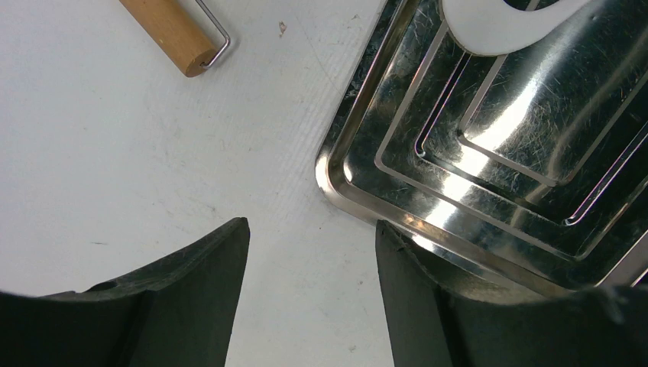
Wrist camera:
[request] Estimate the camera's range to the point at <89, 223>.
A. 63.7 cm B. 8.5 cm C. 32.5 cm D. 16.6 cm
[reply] C
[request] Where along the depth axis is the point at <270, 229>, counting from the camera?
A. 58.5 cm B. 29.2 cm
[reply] B
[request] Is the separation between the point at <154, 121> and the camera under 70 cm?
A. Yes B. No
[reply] A
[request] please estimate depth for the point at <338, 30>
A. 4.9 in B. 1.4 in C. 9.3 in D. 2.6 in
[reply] C
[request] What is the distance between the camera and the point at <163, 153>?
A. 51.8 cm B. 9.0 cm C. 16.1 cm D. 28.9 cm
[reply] D
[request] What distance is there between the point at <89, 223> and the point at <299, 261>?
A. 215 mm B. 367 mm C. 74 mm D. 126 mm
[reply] A
